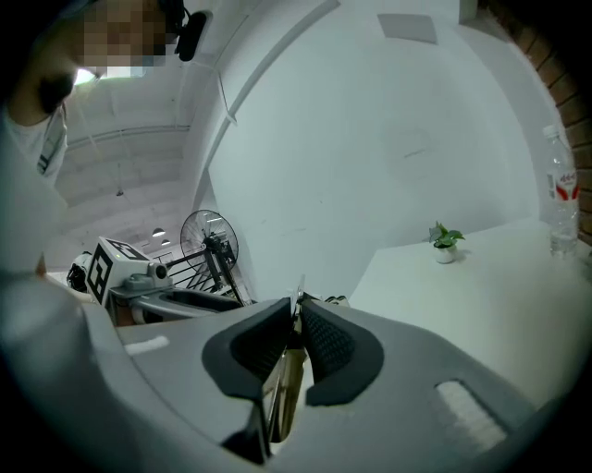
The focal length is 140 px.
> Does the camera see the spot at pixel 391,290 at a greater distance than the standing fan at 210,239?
no
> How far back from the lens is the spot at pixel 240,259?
roughly 65.7 in
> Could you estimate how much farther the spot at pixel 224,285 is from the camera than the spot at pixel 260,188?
roughly 69.0 in
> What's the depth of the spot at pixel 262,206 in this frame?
roughly 41.5 in
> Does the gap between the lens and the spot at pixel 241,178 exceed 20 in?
yes
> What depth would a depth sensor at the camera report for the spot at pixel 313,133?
roughly 24.1 in
